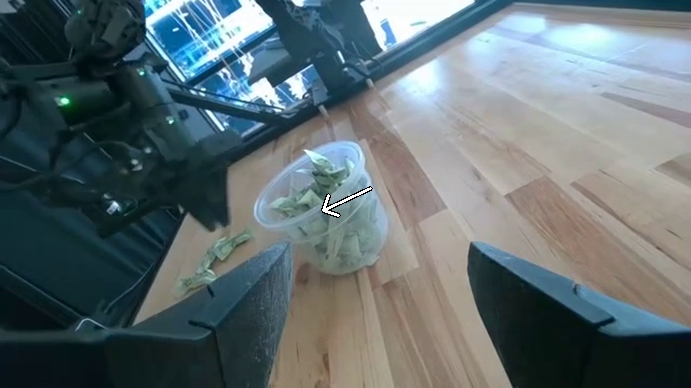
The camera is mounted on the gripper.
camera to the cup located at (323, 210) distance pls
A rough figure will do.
About 26 centimetres.

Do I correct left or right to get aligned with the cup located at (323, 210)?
Left.

